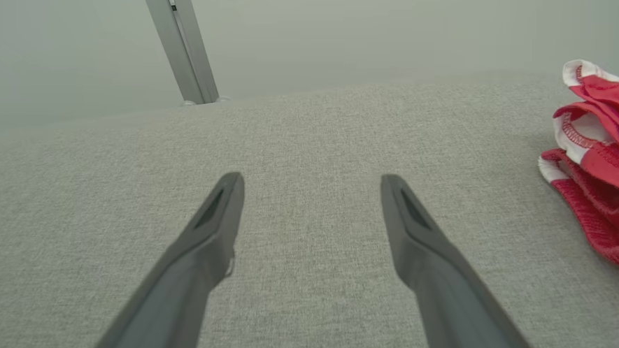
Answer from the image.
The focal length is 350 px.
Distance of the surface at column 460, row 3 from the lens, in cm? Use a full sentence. Along the camera's viewing axis, the surface at column 460, row 3 is 60.7 cm out.
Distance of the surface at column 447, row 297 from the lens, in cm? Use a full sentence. Along the camera's viewing axis, the surface at column 447, row 297 is 7.1 cm out.
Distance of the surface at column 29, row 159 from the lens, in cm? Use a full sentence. Along the camera's viewing axis, the surface at column 29, row 159 is 33.3 cm out.
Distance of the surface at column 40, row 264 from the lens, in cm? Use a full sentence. Along the camera's viewing axis, the surface at column 40, row 264 is 22.2 cm out.
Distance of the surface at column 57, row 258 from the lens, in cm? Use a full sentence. Along the camera's viewing axis, the surface at column 57, row 258 is 22.5 cm out.
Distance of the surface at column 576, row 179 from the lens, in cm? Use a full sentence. Along the camera's viewing axis, the surface at column 576, row 179 is 21.7 cm out.
